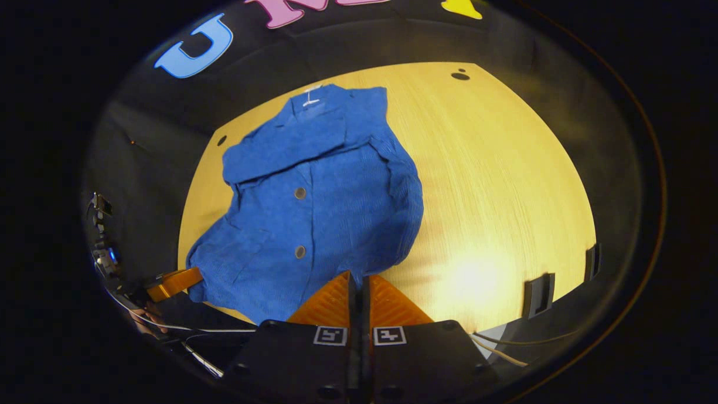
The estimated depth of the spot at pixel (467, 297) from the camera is one hundred eighty-eight millimetres.
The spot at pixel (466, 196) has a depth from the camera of two hundred forty-four millimetres.
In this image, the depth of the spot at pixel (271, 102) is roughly five hundred thirty-six millimetres.
